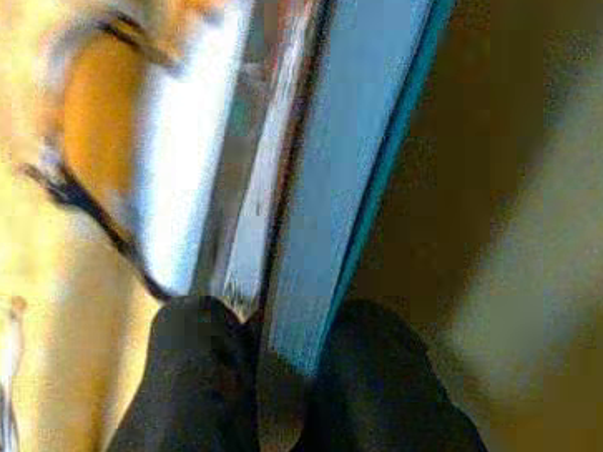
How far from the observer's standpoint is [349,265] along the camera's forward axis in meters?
0.08

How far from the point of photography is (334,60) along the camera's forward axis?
0.07m

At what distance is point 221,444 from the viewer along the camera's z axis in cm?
6.4

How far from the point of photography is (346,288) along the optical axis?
0.08 m

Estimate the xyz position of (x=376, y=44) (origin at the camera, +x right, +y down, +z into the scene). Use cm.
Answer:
(0.7, -1.8, 6.9)

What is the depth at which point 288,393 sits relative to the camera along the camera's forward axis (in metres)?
0.08

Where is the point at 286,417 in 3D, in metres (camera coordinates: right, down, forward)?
(-0.002, 0.023, 0.081)

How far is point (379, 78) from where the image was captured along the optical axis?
0.230 ft

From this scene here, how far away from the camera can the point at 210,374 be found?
0.230ft

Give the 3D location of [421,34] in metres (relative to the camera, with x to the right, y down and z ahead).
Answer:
(0.011, -0.019, 0.068)

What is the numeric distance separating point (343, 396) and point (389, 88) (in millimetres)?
32

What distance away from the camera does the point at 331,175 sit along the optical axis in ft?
0.24

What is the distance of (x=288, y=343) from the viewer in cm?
7.9
